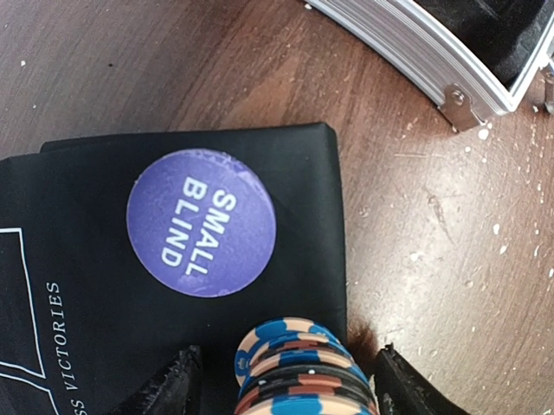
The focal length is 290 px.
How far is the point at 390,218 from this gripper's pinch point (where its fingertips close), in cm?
6.3

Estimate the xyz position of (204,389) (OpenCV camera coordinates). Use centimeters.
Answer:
(-3.0, 6.4, 9.2)

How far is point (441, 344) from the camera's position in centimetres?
9.9

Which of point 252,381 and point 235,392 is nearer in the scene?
point 252,381

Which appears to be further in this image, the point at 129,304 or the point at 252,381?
the point at 129,304

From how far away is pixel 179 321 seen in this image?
91 mm

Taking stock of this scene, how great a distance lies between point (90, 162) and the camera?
8.5 cm

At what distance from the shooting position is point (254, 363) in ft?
0.260

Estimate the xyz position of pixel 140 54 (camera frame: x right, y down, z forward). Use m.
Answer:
(-0.060, -0.067, 0.098)

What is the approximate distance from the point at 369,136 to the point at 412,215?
0.108ft

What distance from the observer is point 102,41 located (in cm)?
9.8

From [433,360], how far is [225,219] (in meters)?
0.099

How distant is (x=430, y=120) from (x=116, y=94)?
0.413ft

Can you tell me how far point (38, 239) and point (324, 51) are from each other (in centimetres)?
13.6

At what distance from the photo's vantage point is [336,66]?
0.326ft

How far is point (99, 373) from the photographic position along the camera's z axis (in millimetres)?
91

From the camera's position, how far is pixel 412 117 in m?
0.100

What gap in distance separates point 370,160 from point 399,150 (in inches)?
0.48

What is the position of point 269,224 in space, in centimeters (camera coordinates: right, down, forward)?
(-0.4, 0.2, 8.3)

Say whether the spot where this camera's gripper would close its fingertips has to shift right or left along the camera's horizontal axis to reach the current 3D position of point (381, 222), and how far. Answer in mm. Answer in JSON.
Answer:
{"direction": "right", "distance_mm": 33}

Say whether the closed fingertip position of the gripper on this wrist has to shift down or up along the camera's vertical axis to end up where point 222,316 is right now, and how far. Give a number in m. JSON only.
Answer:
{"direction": "up", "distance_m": 0.019}

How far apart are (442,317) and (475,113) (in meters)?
0.078

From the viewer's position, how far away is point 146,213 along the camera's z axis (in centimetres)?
8.1

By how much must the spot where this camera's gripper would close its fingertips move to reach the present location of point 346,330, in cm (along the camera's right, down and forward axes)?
(2.1, -1.1, 0.4)
